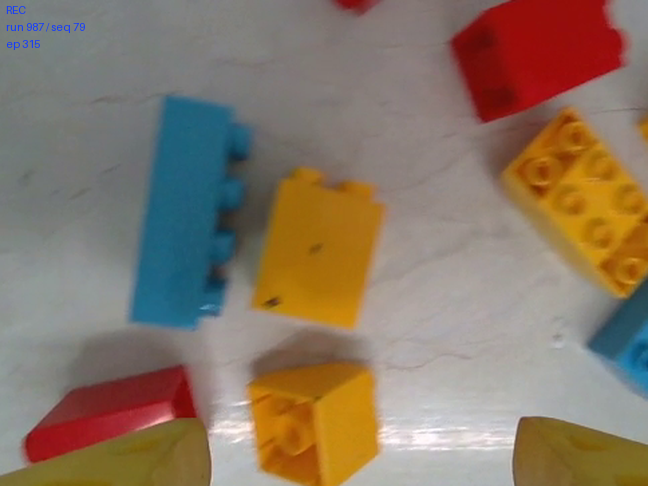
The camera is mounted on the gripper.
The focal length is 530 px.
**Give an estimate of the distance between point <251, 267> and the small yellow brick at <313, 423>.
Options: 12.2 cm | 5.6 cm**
5.6 cm

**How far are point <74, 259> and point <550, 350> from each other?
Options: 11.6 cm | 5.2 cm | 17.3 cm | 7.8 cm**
17.3 cm

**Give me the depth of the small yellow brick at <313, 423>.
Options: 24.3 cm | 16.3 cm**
16.3 cm

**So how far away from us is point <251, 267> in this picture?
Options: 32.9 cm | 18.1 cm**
18.1 cm

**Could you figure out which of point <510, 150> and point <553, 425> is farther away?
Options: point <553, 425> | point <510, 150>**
point <510, 150>

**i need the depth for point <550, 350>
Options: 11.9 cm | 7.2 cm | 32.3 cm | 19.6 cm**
19.6 cm

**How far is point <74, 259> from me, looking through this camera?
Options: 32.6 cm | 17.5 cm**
17.5 cm

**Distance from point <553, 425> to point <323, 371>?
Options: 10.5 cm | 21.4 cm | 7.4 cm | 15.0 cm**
10.5 cm

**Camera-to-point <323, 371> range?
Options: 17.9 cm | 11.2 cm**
17.9 cm

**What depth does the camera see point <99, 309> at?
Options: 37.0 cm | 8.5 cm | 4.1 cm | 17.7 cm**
17.7 cm

